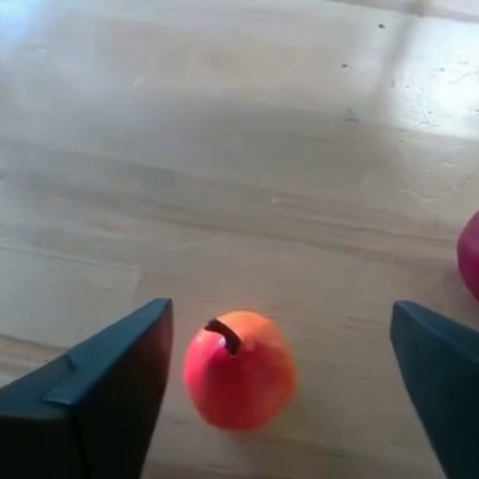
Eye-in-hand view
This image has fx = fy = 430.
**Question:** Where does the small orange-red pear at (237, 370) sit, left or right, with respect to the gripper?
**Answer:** Left

